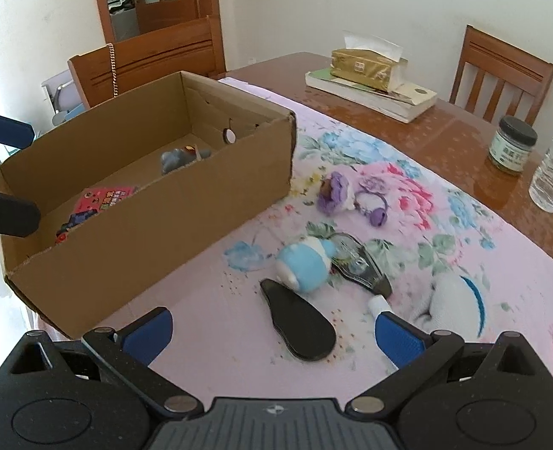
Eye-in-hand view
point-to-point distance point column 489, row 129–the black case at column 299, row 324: 56.5 cm.
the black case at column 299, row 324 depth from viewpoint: 24.6 cm.
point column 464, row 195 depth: 36.9 cm.
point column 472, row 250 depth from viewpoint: 30.5 cm.
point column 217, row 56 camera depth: 73.1 cm.
